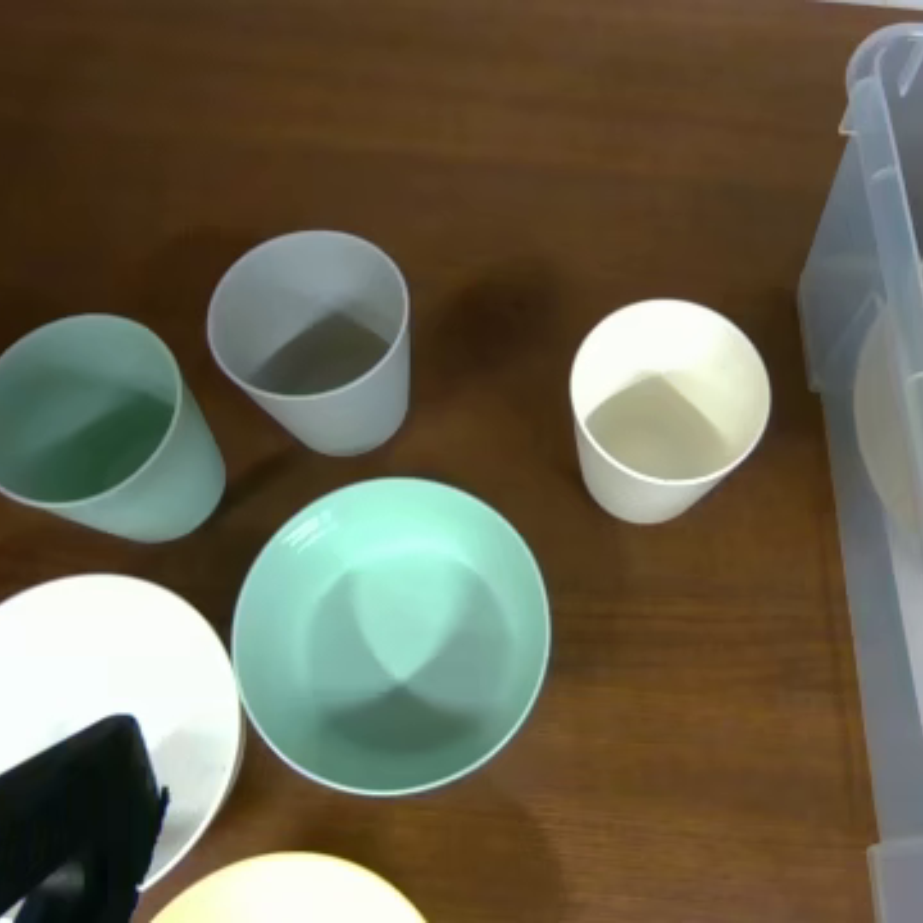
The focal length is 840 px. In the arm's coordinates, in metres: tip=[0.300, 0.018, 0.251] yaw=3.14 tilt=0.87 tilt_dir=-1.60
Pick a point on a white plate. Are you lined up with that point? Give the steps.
White plate: at (93, 649)
Spot straight below the gripper: (538, 807)
Offset right in the picture ≈ -0.181 m
Offset up in the picture ≈ 0.057 m
Picture right, in the arm's axes = (cos(yaw), sin(yaw)) = (cos(3.14), sin(3.14)) = (-1.000, 0.002)
Picture up, in the arm's axes = (-sin(yaw), cos(yaw)) = (-0.002, -1.000)
Move = offset right × picture right + offset up × picture up = -0.181 × (-1.000, 0.002) + 0.057 × (-0.002, -1.000) = (0.181, -0.057) m
Goal = tip + move = (0.300, 0.018) + (0.181, -0.057) = (0.481, -0.039) m
Length of the move = √(0.181² + (-0.057)²) = 0.190 m
Lined up (within 0.02 m)? 0.190 ≥ 0.02, so no
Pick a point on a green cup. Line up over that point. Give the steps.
Green cup: at (93, 447)
Spot straight below the gripper: (538, 807)
Offset right in the picture ≈ -0.199 m
Offset up in the picture ≈ 0.145 m
Picture right, in the arm's axes = (cos(yaw), sin(yaw)) = (cos(3.14), sin(3.14)) = (-1.000, 0.002)
Picture up, in the arm's axes = (-sin(yaw), cos(yaw)) = (-0.002, -1.000)
Move = offset right × picture right + offset up × picture up = -0.199 × (-1.000, 0.002) + 0.145 × (-0.002, -1.000) = (0.199, -0.145) m
Goal = tip + move = (0.300, 0.018) + (0.199, -0.145) = (0.499, -0.127) m
Length of the move = √(0.199² + (-0.145)²) = 0.246 m
Lined up before moving (within 0.02 m)? 0.246 ≥ 0.02, so no
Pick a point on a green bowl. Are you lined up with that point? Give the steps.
Green bowl: at (390, 614)
Spot straight below the gripper: (538, 807)
Offset right in the picture ≈ -0.066 m
Offset up in the picture ≈ 0.078 m
Picture right, in the arm's axes = (cos(yaw), sin(yaw)) = (cos(3.14), sin(3.14)) = (-1.000, 0.002)
Picture up, in the arm's axes = (-sin(yaw), cos(yaw)) = (-0.002, -1.000)
Move = offset right × picture right + offset up × picture up = -0.066 × (-1.000, 0.002) + 0.078 × (-0.002, -1.000) = (0.066, -0.078) m
Goal = tip + move = (0.300, 0.018) + (0.066, -0.078) = (0.366, -0.060) m
Length of the move = √(0.066² + (-0.078)²) = 0.102 m
Lined up (within 0.02 m)? 0.102 ≥ 0.02, so no
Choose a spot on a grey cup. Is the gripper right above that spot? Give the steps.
Grey cup: at (311, 298)
Spot straight below the gripper: (538, 807)
Offset right in the picture ≈ -0.104 m
Offset up in the picture ≈ 0.207 m
Picture right, in the arm's axes = (cos(yaw), sin(yaw)) = (cos(3.14), sin(3.14)) = (-1.000, 0.002)
Picture up, in the arm's axes = (-sin(yaw), cos(yaw)) = (-0.002, -1.000)
Move = offset right × picture right + offset up × picture up = -0.104 × (-1.000, 0.002) + 0.207 × (-0.002, -1.000) = (0.104, -0.207) m
Goal = tip + move = (0.300, 0.018) + (0.104, -0.207) = (0.404, -0.189) m
Length of the move = √(0.104² + (-0.207)²) = 0.232 m
Lined up (within 0.02 m)? 0.232 ≥ 0.02, so no
